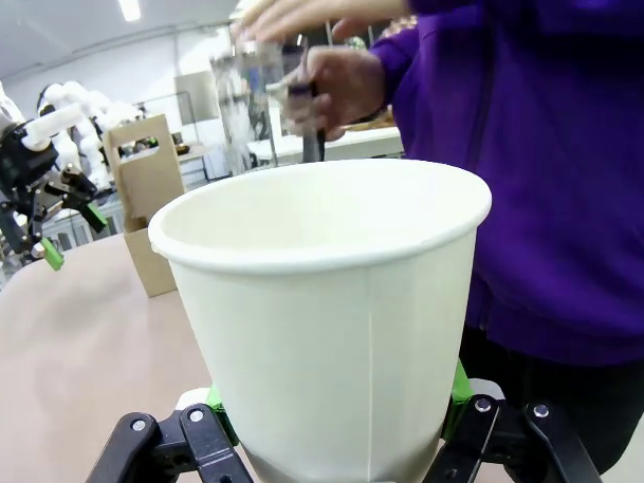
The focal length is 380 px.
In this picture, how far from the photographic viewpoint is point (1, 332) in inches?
16.69

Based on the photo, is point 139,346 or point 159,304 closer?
point 139,346

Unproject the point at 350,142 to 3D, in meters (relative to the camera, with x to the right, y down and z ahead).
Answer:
(0.120, -0.418, 1.582)

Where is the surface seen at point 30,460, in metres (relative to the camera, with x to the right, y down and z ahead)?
(-0.243, 0.180, 0.213)

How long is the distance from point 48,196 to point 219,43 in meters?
6.261

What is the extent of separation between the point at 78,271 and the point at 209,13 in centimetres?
564.6

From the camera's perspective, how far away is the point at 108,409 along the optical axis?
27.7 centimetres

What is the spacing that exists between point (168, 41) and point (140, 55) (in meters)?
0.512

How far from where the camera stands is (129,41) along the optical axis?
5.063m

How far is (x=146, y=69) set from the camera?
5.317m

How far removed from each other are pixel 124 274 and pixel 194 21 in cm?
601.7

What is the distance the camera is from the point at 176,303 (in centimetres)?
44.1

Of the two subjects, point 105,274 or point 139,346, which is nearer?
point 139,346

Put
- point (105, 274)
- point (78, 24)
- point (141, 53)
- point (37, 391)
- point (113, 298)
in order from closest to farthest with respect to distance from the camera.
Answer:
1. point (37, 391)
2. point (113, 298)
3. point (105, 274)
4. point (78, 24)
5. point (141, 53)

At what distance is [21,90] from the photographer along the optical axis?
4558 mm

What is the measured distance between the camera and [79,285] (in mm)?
541

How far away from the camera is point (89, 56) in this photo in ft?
16.055
